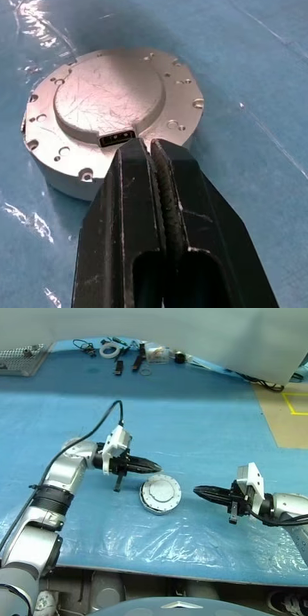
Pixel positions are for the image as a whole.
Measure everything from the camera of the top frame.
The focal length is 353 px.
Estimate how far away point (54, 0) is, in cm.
36.4
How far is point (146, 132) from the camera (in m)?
0.157
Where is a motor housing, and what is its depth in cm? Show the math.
Pixel: (59, 178)
Opposite edges: (34, 158), (186, 66)
Size in pixels = √((186 - 34)² + (158 - 66)²) = 178 px
Physical size ≈ 9.1 cm
Depth = focal length · physical size / size in pixels = 353 · 9.1 / 178 = 18.0 cm
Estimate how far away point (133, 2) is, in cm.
33.0
